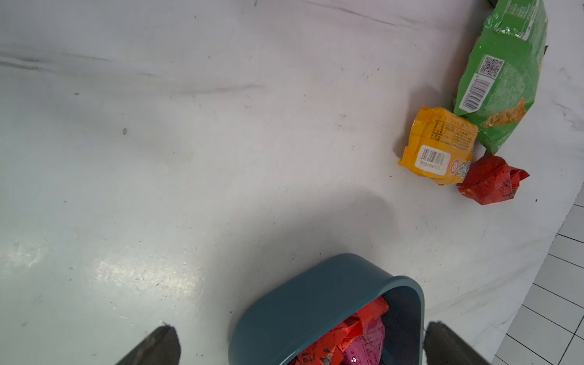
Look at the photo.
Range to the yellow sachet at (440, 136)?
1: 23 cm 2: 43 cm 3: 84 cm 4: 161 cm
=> 1
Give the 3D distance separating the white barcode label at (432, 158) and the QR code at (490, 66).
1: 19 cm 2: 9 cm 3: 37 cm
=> 2
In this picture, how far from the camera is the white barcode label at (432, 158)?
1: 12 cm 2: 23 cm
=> 2
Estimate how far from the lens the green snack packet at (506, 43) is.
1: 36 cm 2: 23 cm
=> 2
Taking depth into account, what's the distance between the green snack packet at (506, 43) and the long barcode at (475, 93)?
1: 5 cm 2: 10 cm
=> 1
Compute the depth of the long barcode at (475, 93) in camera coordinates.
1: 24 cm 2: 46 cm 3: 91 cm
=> 1
